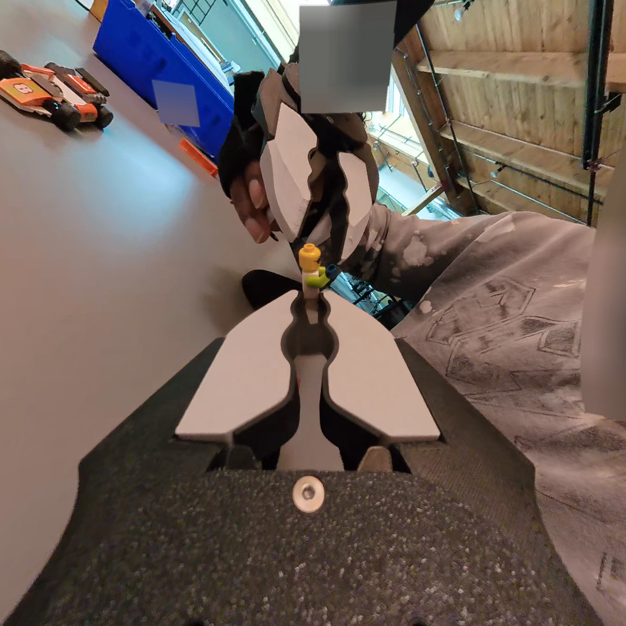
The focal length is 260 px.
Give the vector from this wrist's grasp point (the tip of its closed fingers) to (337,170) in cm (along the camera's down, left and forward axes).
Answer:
(-8.4, -1.7, 2.8)

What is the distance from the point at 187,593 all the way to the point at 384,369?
2.52 inches

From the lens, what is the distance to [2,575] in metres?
0.08

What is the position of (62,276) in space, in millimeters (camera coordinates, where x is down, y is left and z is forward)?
(-21, 146, 153)

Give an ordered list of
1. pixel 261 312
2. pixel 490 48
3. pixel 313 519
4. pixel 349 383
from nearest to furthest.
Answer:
pixel 313 519, pixel 349 383, pixel 261 312, pixel 490 48

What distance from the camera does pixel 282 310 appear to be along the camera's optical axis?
10.9 cm

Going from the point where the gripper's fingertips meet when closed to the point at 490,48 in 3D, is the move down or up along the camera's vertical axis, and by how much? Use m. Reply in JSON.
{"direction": "up", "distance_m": 3.326}

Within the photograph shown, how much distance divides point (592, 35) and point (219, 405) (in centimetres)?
351.8

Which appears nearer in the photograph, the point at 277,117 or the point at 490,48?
the point at 277,117

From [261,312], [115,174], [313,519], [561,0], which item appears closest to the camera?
[313,519]

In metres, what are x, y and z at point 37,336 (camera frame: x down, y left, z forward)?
(0.011, 0.131, 0.125)

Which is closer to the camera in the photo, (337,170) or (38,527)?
(38,527)

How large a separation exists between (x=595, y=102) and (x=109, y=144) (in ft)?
12.18

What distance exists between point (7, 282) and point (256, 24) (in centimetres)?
653.7

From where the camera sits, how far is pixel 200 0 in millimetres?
4310

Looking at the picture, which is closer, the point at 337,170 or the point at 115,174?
the point at 337,170

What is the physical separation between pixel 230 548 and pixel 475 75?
5.08 meters

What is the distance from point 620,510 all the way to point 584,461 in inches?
1.17

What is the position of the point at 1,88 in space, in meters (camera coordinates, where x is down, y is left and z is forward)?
(-0.170, 0.236, 0.199)

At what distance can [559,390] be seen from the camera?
220 mm

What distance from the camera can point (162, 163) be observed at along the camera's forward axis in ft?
1.19

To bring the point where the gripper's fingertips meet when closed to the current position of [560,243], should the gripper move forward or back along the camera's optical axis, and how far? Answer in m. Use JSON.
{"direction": "forward", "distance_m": 0.137}

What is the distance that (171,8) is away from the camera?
161.16 inches

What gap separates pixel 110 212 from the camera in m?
0.22

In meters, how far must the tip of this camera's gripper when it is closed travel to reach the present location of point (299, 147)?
0.09

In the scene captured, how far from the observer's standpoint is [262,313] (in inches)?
4.22

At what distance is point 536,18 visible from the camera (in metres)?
2.66
